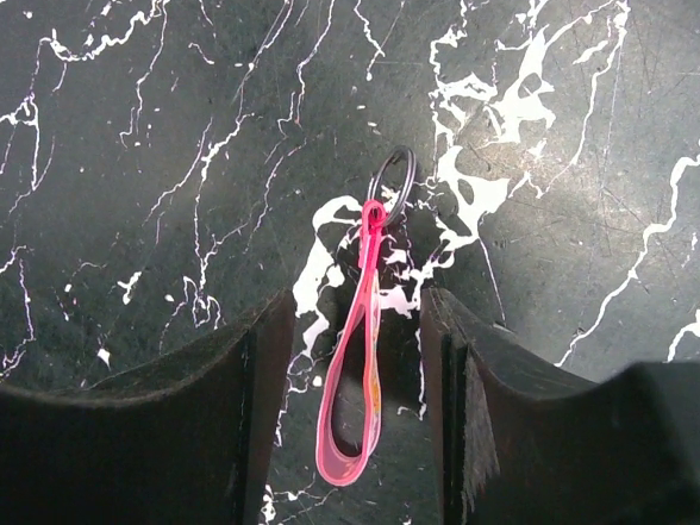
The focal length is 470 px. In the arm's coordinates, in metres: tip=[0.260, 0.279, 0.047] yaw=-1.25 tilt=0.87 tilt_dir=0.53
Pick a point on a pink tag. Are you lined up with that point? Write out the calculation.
Pink tag: pixel (339, 470)
Spot straight below the gripper: (373, 287)
Gap right in the picture: about -0.013 m
Gap up in the picture: about -0.071 m
Picture right, in the arm's axes = (cos(yaw), sin(yaw)) = (cos(-1.25), sin(-1.25)) = (0.315, -0.949)
Picture up, in the arm's axes = (-sin(yaw), cos(yaw)) = (0.949, 0.315)
Move = gap right * picture right + gap up * picture up = -0.013 * (0.315, -0.949) + (-0.071) * (0.949, 0.315) = (-0.071, -0.010) m
New position = tip + move = (0.260, 0.279) + (-0.071, -0.010) = (0.189, 0.269) m
Distance to move = sqrt((-0.071)^2 + (-0.010)^2) = 0.072 m
Lined up (within 0.02 m)? 0.072 >= 0.02, so no
